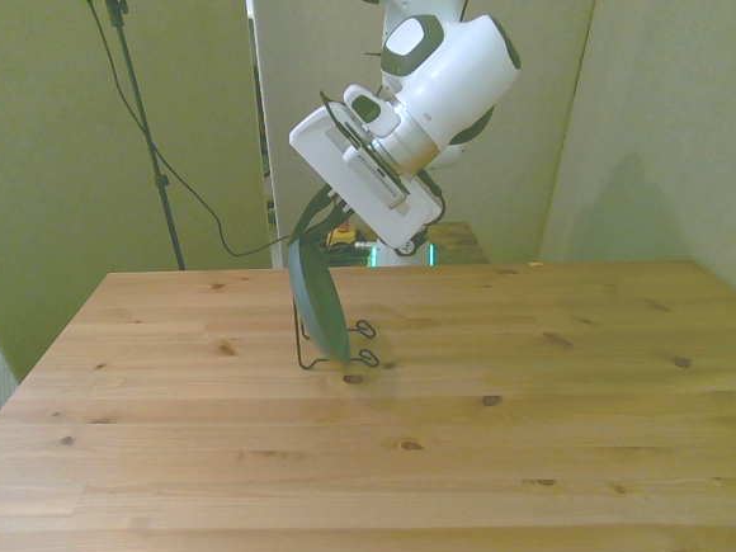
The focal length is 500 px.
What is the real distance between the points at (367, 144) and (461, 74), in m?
0.130
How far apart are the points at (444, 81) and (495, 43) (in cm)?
6.3
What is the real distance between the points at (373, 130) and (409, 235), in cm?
14.2
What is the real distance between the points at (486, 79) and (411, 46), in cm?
10.0
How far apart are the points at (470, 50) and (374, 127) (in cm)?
12.6
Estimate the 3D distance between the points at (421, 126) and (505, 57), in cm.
10.9
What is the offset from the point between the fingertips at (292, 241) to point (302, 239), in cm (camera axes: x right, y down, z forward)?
1.5, -0.2, -1.4
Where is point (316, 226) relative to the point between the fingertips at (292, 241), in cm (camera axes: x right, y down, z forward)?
3.3, -1.7, -2.3
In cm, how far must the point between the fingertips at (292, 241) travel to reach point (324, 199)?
7.6
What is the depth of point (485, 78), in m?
0.533
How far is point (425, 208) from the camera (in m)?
0.623
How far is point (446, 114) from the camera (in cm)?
55.3
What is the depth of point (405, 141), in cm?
56.4
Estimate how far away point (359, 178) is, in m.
0.612
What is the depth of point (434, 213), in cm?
64.0
